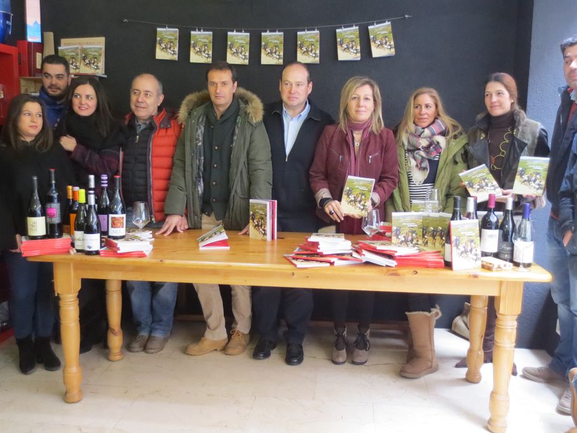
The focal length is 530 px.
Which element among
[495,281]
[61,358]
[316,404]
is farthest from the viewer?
[61,358]

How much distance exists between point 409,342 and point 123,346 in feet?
6.10

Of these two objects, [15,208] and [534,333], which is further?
[534,333]

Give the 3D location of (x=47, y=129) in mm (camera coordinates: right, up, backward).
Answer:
(-1355, 487, -2966)

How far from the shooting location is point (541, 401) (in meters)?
2.82

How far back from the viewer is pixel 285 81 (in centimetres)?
317

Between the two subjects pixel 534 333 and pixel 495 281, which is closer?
pixel 495 281

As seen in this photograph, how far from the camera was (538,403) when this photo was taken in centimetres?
281

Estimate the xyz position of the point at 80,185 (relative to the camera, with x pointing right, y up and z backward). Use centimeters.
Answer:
(-128, 19, -324)

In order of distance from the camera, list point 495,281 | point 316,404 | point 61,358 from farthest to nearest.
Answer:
point 61,358
point 316,404
point 495,281

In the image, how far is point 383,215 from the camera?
3.27 m

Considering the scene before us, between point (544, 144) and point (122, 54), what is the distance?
2.93 meters

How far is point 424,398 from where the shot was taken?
2.84 metres

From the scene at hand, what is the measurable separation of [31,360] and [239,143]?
1.78m

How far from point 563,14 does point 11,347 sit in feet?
13.2

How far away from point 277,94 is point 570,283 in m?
2.23

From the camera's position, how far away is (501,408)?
2494mm

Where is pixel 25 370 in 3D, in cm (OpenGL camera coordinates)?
(-153, -89, -307)

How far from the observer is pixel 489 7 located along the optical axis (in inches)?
139

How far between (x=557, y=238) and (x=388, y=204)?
3.13ft

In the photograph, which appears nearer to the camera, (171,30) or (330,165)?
(330,165)

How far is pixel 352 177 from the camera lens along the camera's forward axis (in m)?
2.76

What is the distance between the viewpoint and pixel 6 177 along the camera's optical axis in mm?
2881
